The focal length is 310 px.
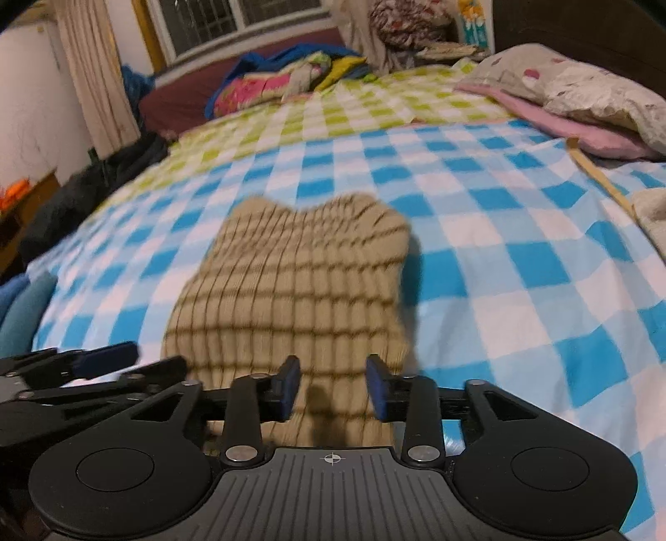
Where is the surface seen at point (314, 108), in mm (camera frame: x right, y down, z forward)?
(-60, -551, 841)

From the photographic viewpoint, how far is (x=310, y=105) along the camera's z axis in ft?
2.92

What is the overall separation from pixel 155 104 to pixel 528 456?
8.550 ft

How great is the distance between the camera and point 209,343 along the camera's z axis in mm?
188

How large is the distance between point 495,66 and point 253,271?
84.2 cm

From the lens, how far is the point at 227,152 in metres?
0.68

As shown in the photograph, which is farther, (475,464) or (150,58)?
(150,58)

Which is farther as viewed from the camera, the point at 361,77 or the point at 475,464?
the point at 361,77

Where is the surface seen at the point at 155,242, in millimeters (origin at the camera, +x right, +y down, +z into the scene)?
(-285, -72, 433)

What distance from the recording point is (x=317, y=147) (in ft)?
1.85

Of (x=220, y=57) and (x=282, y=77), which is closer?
(x=282, y=77)

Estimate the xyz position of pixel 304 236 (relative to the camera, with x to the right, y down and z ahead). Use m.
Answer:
(-0.027, -0.046, 0.275)

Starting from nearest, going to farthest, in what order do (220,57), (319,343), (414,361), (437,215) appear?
(319,343) < (414,361) < (437,215) < (220,57)

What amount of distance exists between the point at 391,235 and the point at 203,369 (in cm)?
17.0

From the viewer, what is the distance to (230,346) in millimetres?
185

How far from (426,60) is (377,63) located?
512mm

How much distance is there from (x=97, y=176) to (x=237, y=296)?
0.98 meters

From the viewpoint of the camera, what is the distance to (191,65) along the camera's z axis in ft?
5.50

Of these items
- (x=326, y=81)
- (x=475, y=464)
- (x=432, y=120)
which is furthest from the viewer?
(x=326, y=81)

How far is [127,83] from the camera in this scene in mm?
1589

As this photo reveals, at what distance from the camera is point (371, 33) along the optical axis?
1508mm

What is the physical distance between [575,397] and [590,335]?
0.06 m

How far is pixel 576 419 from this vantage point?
5.86 inches
